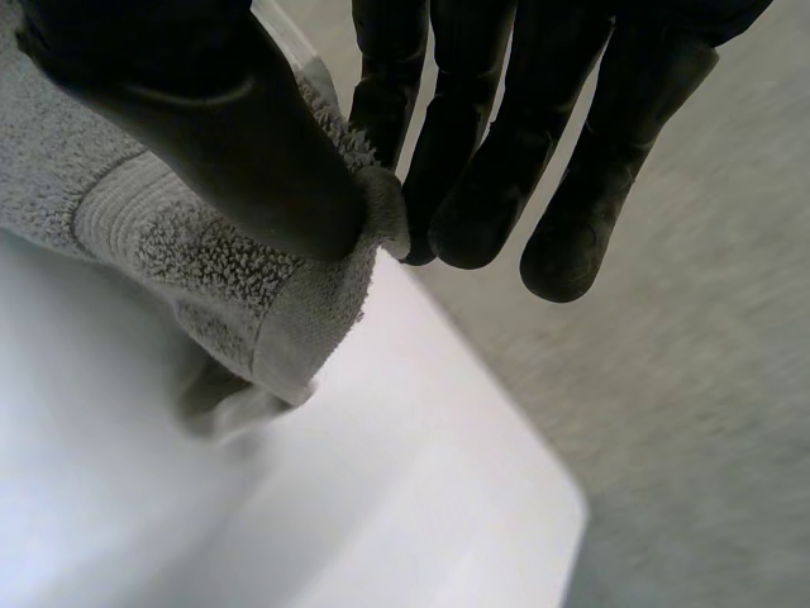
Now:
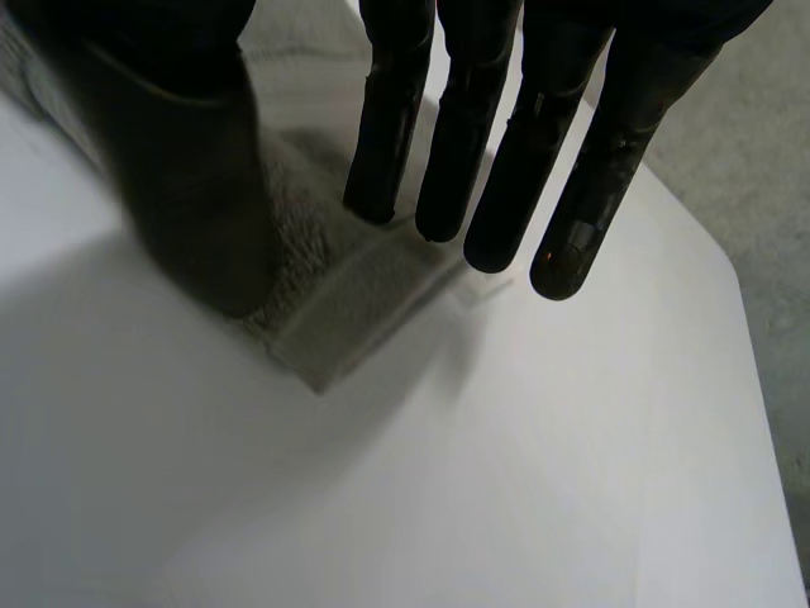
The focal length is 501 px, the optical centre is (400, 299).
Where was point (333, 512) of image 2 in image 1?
out of view
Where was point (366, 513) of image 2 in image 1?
out of view
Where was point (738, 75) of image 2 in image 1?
[582, 367]
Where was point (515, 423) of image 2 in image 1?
out of view
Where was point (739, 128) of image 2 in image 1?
[586, 404]
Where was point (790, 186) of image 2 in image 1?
[625, 455]
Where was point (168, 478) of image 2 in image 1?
out of view
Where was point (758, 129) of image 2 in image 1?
[599, 408]
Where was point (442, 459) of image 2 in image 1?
out of view
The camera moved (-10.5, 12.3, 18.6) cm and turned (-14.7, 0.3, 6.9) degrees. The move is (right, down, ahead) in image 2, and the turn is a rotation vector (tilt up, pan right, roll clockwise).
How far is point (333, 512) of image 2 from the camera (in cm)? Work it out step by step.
Match in image 1: out of view, so can't triangulate
Estimated depth ≈ 12.4 cm
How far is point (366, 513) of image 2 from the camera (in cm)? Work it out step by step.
Match in image 1: out of view, so can't triangulate
Estimated depth ≈ 12.9 cm
